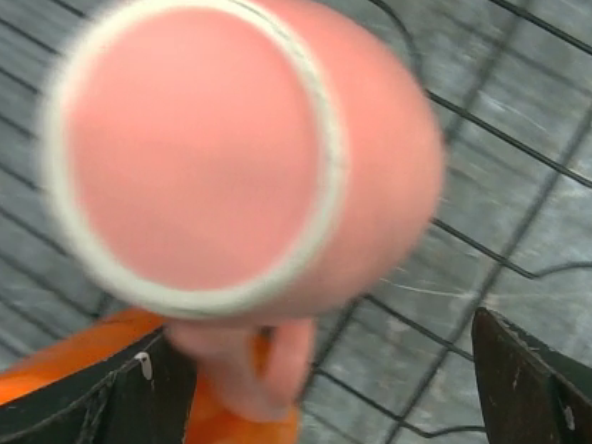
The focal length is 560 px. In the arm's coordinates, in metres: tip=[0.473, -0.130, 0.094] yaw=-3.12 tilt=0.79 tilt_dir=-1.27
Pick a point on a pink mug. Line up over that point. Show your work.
Pink mug: at (243, 160)
Where the gripper would land: (391, 279)
Gap right in the image ≈ -0.001 m
Gap up in the image ≈ 0.042 m
Image right, in the arm's axes = (cos(yaw), sin(yaw)) = (cos(-3.12), sin(-3.12)) = (-1.000, -0.022)
Image up, in the arm's axes = (-sin(yaw), cos(yaw)) = (0.022, -1.000)
Move = gap right × image right + gap up × image up = -0.001 × (-1.000, -0.022) + 0.042 × (0.022, -1.000) = (0.002, -0.042) m
Goal = tip + move = (0.473, -0.130) + (0.002, -0.042) = (0.475, -0.172) m
Length of the move = √(0.002² + (-0.042)²) = 0.042 m
Lined up already (within 0.02 m)? 0.042 ≥ 0.02, so no
